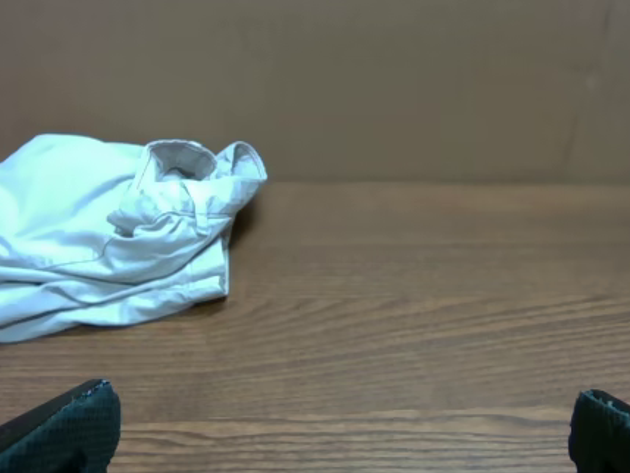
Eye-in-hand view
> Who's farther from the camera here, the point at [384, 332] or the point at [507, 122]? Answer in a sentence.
The farther one is the point at [507, 122].
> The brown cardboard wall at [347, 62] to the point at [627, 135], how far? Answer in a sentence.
I get 40.0 centimeters.
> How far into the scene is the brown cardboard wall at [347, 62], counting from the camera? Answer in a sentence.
That's 55.7 centimeters.
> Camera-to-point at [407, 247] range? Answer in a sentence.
Its depth is about 48.3 centimeters.
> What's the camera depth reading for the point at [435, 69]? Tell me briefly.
Approximately 56.6 centimeters.
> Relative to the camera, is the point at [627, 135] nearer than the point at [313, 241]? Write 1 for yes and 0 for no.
0
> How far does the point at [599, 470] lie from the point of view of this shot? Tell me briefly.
Close to 8.2 centimeters.
